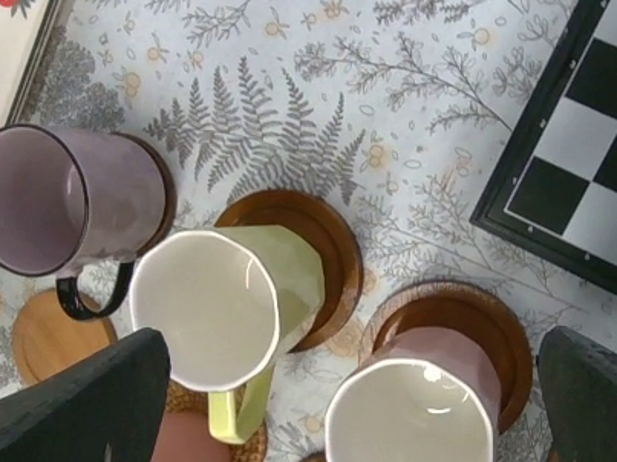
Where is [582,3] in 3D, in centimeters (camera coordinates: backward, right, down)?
(-35.8, 15.1, -12.5)

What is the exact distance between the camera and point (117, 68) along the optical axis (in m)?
0.480

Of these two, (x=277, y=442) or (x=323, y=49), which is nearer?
(x=323, y=49)

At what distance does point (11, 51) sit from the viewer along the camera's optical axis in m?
0.501

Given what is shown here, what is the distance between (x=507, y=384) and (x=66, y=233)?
0.311 meters

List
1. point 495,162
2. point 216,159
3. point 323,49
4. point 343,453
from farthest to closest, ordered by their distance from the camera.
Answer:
point 216,159, point 323,49, point 495,162, point 343,453

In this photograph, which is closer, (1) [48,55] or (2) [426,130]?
(2) [426,130]

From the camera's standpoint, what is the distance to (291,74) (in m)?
0.437

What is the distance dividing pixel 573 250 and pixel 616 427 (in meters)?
0.287

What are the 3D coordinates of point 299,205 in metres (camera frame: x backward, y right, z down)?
(-0.431, -0.005, -0.016)

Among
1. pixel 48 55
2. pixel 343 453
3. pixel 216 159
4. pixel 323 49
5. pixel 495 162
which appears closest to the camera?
pixel 343 453

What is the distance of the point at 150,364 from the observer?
13.7cm

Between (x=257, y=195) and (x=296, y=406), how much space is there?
0.147 metres

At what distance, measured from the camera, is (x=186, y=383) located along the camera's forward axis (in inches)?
13.39

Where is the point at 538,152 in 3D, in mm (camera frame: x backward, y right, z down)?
(-371, 131, -45)

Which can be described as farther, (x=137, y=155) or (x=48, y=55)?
(x=48, y=55)

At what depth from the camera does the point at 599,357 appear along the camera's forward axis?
0.376 feet

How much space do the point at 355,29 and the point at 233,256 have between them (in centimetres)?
16.2

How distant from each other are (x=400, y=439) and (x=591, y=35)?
0.808 ft

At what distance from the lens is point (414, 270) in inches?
16.55

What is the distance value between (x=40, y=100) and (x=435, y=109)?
29.0 cm

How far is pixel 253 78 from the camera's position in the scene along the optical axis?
0.446 metres

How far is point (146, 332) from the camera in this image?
0.141m
